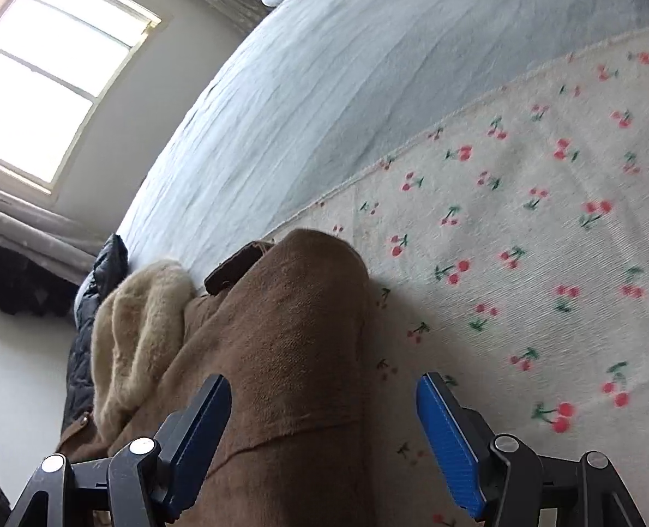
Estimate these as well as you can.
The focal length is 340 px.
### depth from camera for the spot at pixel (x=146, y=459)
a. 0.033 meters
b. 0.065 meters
b.

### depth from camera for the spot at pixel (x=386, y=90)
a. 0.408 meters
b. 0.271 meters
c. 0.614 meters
b.

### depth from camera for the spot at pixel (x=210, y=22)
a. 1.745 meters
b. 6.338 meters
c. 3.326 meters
a.

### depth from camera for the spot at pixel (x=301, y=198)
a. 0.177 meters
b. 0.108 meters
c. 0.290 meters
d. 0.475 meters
c.

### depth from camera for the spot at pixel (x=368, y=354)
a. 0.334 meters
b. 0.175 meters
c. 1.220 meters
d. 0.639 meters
b.

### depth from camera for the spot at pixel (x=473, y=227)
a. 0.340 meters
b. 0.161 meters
b.

